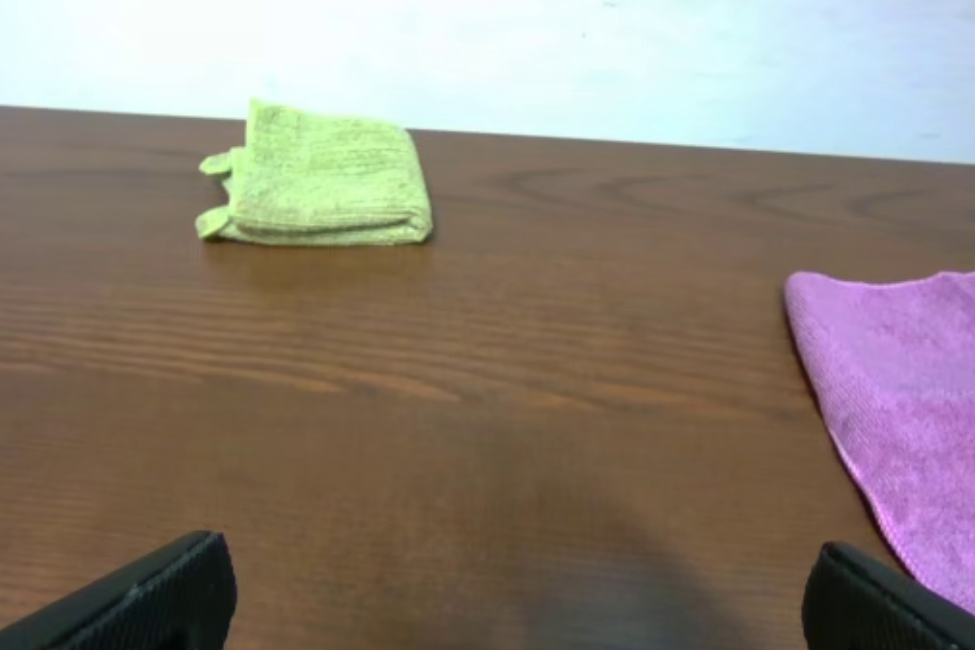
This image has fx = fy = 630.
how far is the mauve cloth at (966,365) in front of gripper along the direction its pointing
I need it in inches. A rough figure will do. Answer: Estimated 10 in.
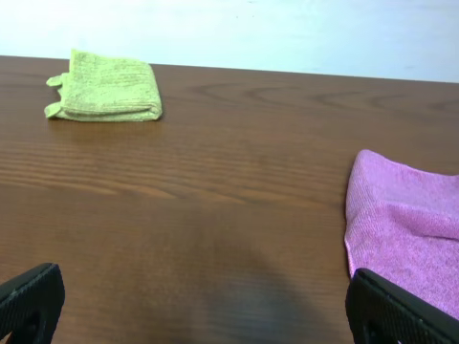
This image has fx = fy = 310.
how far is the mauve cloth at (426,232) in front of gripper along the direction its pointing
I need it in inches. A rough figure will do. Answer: Estimated 7 in.
